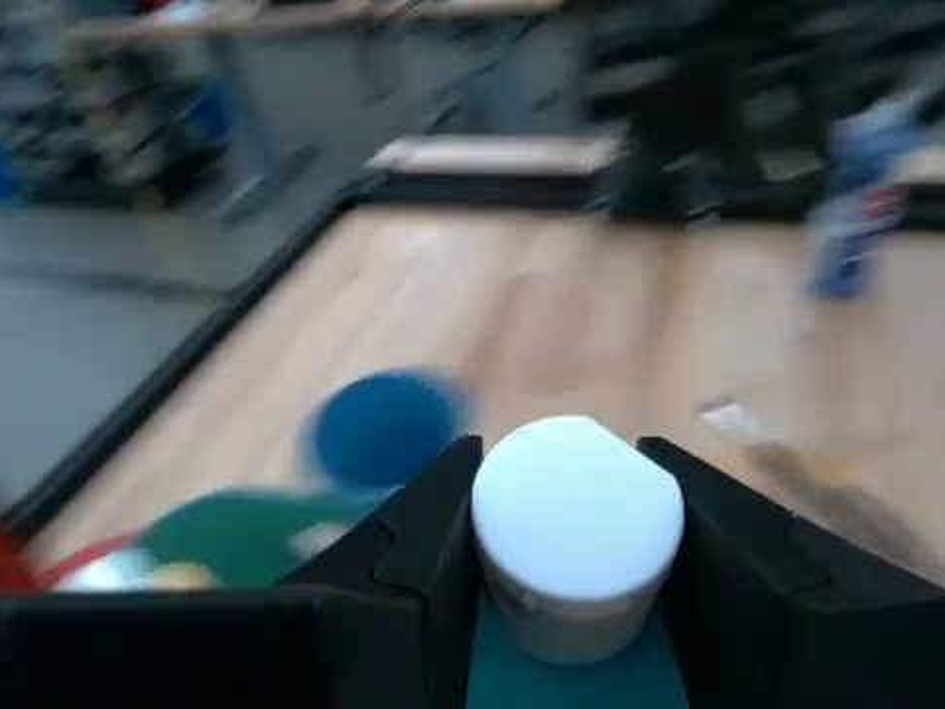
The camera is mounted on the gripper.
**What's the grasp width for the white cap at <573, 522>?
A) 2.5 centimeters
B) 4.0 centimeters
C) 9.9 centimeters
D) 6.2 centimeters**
A

